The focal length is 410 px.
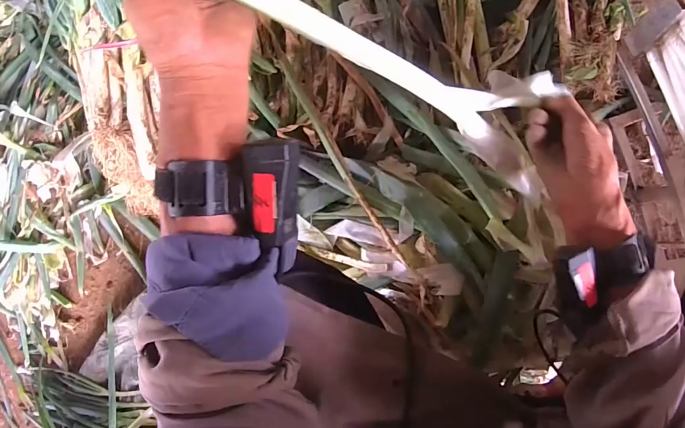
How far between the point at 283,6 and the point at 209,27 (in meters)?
0.05

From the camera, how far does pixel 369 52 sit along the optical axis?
294 mm

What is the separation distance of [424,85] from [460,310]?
0.35 meters

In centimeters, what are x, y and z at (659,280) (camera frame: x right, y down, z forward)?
(27.0, 5.8, 26.8)

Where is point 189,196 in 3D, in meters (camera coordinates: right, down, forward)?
(-0.097, -0.011, 0.246)

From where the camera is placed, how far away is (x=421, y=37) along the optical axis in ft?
2.46

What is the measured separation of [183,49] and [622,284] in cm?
37.5

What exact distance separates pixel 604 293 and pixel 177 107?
0.35 m

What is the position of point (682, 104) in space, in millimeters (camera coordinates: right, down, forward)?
(547, -181, 469)

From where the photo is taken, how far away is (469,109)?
1.128 ft

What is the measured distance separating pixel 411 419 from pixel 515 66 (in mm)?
697

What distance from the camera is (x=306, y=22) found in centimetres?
26.6

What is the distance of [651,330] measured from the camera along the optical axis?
0.823ft

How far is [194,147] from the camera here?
9.76 inches

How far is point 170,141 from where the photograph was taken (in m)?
0.25

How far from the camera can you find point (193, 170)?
0.24 metres

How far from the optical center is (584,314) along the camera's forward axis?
296 millimetres

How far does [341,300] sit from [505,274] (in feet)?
0.79
